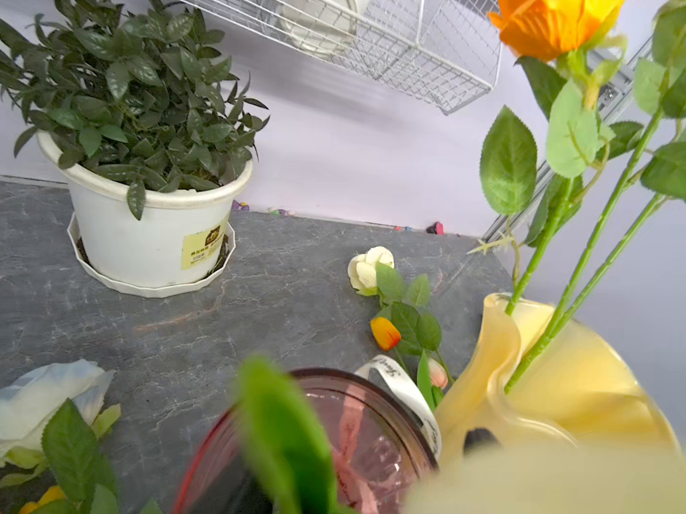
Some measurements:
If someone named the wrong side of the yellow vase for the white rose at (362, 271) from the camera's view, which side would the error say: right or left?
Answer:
right
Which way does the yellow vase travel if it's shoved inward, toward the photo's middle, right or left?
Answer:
left
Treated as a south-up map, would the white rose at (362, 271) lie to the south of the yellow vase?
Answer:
yes
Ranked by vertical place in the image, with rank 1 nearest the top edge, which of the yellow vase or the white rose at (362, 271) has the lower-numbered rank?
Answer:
the white rose
